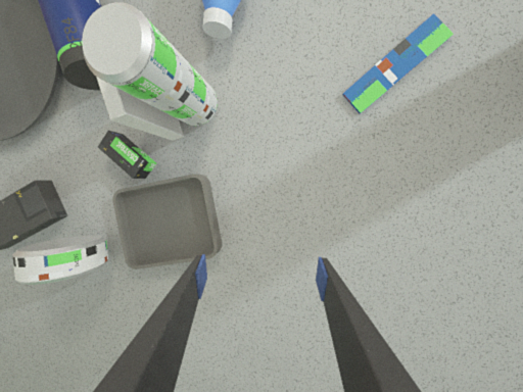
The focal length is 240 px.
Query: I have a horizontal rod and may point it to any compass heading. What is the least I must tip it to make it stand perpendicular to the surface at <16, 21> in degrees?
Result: 90
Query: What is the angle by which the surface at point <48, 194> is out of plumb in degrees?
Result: 0
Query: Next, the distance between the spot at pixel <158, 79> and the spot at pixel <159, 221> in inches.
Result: 7.2
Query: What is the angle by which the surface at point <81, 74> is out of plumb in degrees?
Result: 0
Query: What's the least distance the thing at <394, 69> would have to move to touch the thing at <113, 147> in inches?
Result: 9.3
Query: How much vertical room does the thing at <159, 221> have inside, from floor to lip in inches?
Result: 0.5
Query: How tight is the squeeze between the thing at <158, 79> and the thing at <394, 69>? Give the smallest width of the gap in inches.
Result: 5.6
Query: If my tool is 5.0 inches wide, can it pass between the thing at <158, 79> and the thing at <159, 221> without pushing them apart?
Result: No
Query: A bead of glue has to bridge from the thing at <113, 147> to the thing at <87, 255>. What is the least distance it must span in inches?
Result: 3.4
